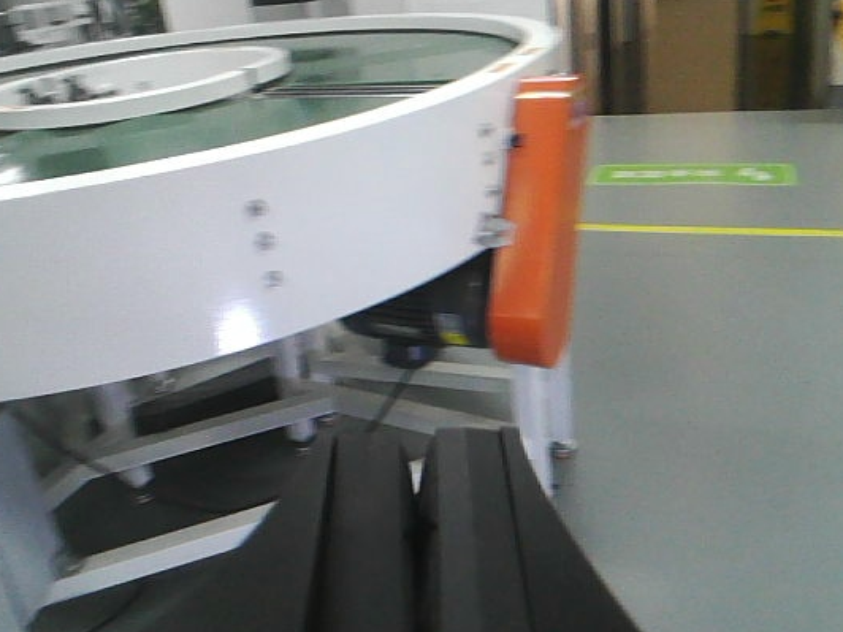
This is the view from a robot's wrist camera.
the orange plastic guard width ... 109 mm
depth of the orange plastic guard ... 1096 mm
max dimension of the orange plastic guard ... 420 mm
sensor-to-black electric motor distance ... 1165 mm
